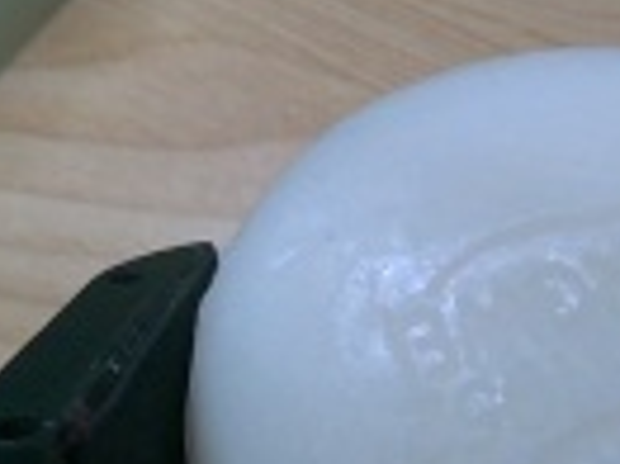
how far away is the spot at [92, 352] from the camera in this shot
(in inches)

About 3.0 in.

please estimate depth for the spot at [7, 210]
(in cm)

The camera is 16.8 cm from the spot at [7, 210].

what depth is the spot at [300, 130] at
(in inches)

About 6.6 in.

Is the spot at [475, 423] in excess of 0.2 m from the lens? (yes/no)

no

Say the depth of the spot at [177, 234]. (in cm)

Looks like 16.0 cm.

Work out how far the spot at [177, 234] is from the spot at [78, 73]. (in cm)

Just about 3.9 cm.

